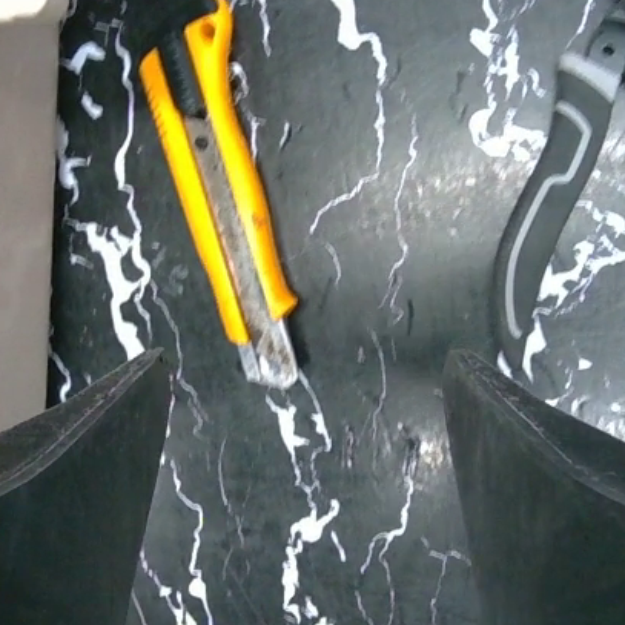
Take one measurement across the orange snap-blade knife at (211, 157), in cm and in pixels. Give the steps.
True size ~ 14.0 cm
Edge pixels: (178, 10), (263, 384)
Size in pixels = sqrt((263 - 178)**2 + (384 - 10)**2) = 384 px
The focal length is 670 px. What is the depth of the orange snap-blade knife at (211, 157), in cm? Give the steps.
Depth = focal length * true size / size in pixels = 670 * 14.0 / 384 = 24.4 cm
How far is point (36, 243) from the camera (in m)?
0.251
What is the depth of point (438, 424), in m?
0.240
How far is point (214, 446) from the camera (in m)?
0.264
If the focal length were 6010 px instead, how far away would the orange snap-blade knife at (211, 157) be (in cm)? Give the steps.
Depth = focal length * true size / size in pixels = 6010 * 14.0 / 384 = 219.1 cm
